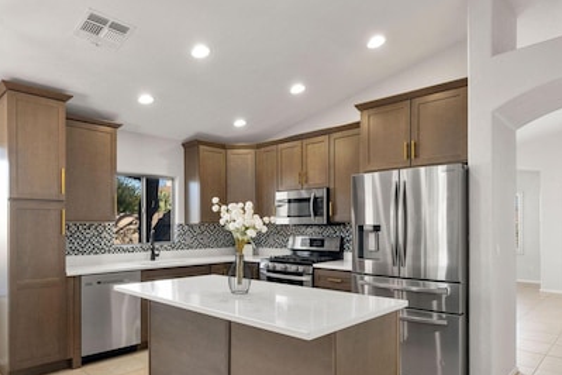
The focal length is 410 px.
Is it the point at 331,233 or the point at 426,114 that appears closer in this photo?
the point at 426,114

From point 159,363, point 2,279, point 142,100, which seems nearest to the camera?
point 159,363

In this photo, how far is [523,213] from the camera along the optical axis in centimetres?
954

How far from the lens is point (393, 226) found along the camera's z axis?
3668 millimetres

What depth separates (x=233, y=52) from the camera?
12.7ft

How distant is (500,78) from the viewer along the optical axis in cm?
346

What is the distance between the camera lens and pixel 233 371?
2243mm

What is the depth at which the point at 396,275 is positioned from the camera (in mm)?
3615

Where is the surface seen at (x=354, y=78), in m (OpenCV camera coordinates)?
(0.79, -1.20, 4.87)

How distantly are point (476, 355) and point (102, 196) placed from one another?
3790mm

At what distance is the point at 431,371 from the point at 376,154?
6.58 feet

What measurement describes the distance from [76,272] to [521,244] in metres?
9.22

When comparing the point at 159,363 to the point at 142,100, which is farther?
the point at 142,100

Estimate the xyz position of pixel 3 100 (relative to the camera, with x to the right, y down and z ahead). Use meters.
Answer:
(-2.45, -0.76, 3.40)

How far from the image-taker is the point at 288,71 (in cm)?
441

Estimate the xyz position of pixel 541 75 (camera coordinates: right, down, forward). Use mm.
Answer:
(1841, -779, 3290)

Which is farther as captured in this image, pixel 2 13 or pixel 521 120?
pixel 521 120

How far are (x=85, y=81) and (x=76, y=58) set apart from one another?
1.12 feet

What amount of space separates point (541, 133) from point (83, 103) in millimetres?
7976

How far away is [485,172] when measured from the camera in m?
3.46

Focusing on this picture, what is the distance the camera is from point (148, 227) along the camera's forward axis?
5.04 m

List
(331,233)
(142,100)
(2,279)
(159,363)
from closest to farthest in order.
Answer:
1. (159,363)
2. (2,279)
3. (142,100)
4. (331,233)

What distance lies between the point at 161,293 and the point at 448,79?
12.2 feet
